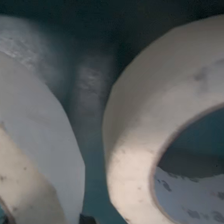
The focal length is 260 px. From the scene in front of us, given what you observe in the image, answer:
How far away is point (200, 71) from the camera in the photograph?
10.9 centimetres

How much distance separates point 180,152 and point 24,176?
4.95 inches

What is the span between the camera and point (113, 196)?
137mm

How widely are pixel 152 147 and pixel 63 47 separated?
61 mm

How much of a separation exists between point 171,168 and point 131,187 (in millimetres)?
55

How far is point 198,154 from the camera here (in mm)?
180

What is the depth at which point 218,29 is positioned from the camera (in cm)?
12.3

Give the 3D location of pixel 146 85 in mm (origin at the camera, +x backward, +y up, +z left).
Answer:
(-120, 11, -13)

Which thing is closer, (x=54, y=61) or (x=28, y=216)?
(x=28, y=216)

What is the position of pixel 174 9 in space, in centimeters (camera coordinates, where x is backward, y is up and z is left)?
(-13.3, 4.5, -2.7)

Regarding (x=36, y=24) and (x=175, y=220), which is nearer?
(x=36, y=24)

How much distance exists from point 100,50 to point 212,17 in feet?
0.169

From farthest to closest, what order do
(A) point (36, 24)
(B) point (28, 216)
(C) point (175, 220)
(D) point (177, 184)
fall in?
(D) point (177, 184)
(C) point (175, 220)
(A) point (36, 24)
(B) point (28, 216)

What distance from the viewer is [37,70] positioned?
0.136 metres

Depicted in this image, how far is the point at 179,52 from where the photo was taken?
120 mm

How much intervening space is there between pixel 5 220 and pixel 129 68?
0.089 m

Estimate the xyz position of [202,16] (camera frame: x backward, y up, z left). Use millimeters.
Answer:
(-137, 42, -40)

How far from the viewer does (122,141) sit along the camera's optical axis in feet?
0.399

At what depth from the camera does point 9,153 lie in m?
0.065

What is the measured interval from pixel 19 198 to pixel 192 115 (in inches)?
2.99

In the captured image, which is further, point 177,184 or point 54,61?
point 177,184

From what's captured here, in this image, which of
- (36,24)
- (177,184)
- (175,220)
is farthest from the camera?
(177,184)

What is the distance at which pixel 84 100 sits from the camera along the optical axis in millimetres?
150
